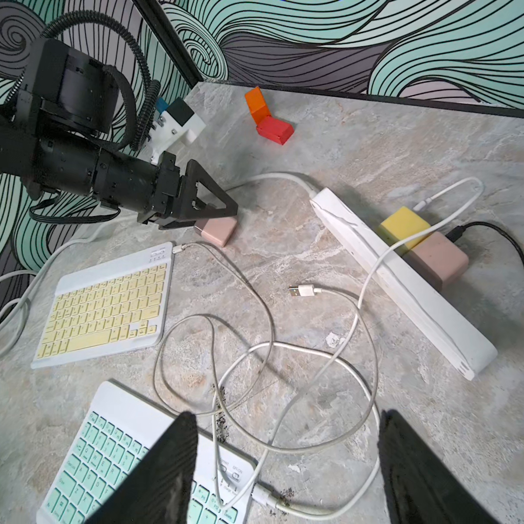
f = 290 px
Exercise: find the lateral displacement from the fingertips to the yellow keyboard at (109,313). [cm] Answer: 26.2 left
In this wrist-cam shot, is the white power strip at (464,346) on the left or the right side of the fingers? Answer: right
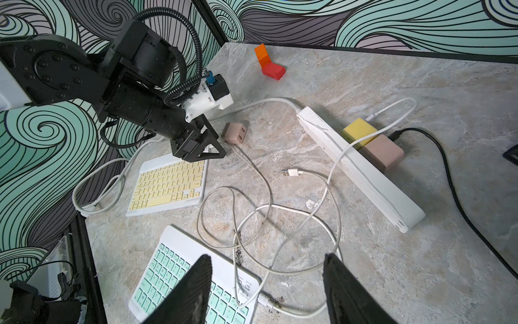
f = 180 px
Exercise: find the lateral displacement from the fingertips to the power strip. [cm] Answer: 15.1 right
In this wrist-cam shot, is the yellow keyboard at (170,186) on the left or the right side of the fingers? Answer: left
